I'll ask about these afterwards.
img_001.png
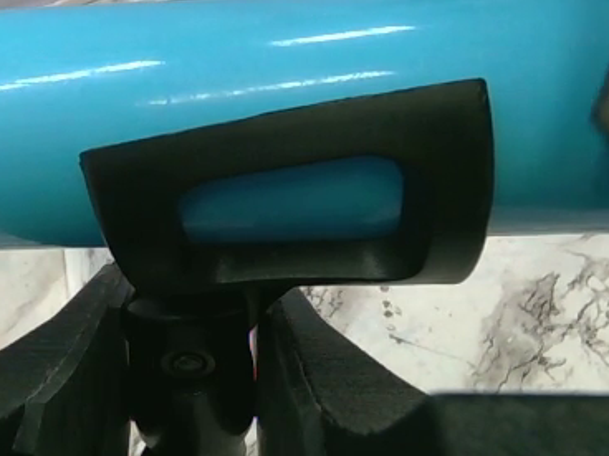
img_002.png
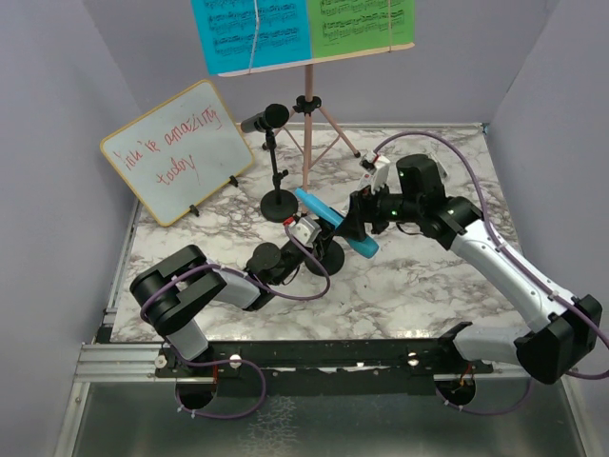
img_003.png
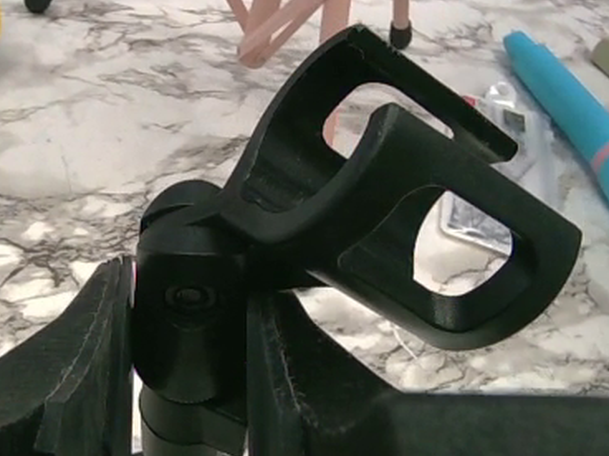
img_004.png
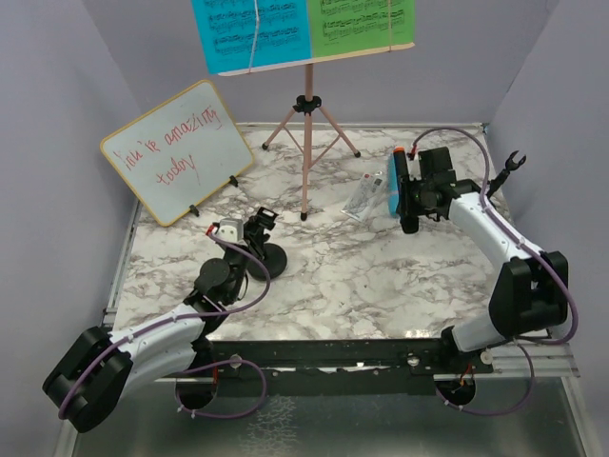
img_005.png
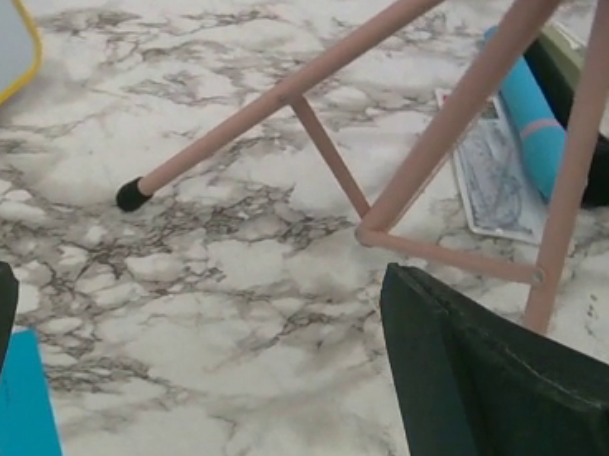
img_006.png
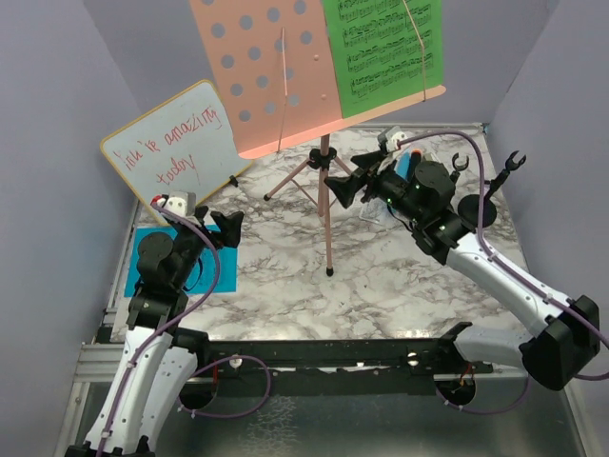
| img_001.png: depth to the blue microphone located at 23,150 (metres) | 0.070 |
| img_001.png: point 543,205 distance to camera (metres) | 0.081 |
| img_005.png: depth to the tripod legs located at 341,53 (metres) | 0.346 |
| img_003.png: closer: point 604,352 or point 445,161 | point 445,161 |
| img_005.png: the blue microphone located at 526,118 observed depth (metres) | 0.612 |
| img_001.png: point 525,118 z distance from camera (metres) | 0.075 |
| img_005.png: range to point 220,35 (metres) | 0.604 |
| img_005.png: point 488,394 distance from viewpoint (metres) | 0.095 |
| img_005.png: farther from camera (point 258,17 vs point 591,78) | point 258,17 |
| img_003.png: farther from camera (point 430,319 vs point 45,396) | point 430,319 |
